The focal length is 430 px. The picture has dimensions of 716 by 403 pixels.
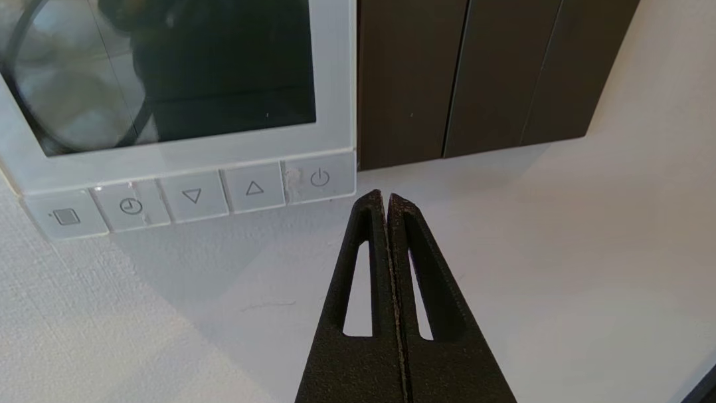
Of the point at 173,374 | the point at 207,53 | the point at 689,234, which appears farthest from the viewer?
the point at 689,234

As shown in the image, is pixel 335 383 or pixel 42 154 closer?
pixel 335 383

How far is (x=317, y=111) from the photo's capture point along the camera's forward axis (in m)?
0.114

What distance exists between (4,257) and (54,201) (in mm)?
43

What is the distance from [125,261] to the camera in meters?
0.142

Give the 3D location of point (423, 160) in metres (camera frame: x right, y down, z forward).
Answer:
(0.021, -0.013, 0.142)

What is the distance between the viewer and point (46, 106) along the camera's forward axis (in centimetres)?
9.5

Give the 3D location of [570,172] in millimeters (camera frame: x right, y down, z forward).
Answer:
(82, -11, 170)

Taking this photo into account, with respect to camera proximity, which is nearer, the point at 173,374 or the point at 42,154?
the point at 42,154

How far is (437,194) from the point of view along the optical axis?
0.509 feet

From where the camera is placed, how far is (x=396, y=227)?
11.3 centimetres

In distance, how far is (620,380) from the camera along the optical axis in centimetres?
32.5

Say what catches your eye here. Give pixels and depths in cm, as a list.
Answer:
- power button [320, 177]: 12.6 cm

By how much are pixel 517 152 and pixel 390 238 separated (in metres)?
0.070

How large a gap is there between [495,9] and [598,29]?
3.9 cm

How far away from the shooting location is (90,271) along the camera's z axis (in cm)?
14.0

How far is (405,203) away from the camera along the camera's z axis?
124 mm

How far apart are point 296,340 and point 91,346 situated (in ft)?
0.260
